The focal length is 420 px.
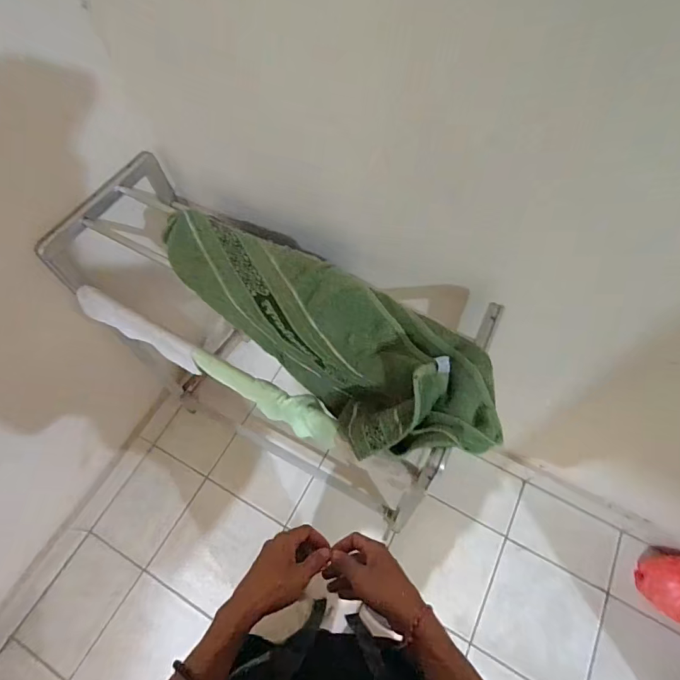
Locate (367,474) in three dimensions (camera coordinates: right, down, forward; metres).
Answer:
(0.088, 0.427, 1.347)

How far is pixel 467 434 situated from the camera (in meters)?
0.59

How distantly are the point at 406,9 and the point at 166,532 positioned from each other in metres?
1.49

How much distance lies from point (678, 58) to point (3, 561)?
173.7cm

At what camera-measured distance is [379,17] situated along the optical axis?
0.80 m

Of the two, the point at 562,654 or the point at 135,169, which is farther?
the point at 562,654

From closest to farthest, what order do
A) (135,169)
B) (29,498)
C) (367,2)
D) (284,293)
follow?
(284,293) < (367,2) < (135,169) < (29,498)

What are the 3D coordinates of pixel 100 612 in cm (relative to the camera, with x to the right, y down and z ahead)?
(-70.5, 80.5, 125.1)

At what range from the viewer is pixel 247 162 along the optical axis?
94.0cm

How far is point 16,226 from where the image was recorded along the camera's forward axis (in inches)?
31.91

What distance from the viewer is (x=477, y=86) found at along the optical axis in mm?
806

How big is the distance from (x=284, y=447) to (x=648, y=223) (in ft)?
3.75

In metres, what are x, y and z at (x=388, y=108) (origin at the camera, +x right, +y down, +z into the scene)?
(0.100, -0.472, 0.860)

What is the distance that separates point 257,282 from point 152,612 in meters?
1.11

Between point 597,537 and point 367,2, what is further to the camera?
point 597,537

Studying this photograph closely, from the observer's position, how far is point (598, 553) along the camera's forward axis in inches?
49.28

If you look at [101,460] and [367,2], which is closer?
[367,2]

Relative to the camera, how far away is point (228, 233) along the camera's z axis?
0.79 meters

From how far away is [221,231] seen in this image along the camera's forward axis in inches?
31.05

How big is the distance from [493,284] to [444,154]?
293mm

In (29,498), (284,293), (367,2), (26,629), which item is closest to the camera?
(284,293)

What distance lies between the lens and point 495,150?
837 millimetres

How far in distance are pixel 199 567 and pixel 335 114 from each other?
1298mm
